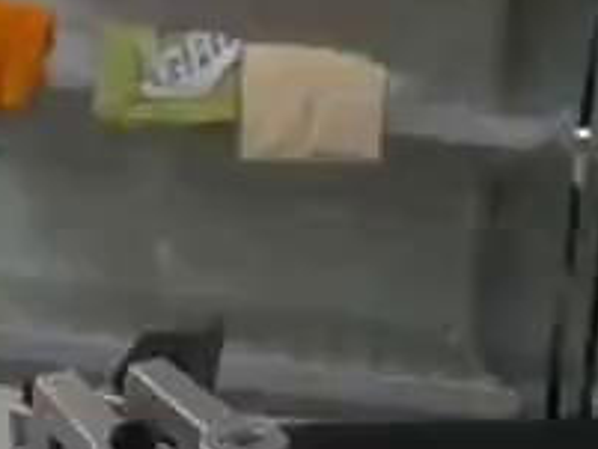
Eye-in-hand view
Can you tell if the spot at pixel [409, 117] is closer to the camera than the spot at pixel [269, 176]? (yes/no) Yes
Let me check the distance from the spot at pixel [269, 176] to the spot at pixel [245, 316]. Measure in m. The estimated distance from the spot at pixel [245, 316] to the spot at pixel [269, 176] is 0.24 m.
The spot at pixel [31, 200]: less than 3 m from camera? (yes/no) Yes
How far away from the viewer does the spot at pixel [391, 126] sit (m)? The camera sees the spot at pixel [391, 126] at a depth of 1.32 m.
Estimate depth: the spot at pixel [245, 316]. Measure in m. In camera coordinates, the spot at pixel [245, 316] has a depth of 1.60 m.
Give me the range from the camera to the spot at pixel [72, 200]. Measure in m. The distance from the camera to the spot at pixel [72, 200] is 1.70 m.
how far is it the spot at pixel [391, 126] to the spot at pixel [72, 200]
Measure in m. Measured point to point, the spot at pixel [391, 126] and the spot at pixel [72, 200] are 0.63 m apart.
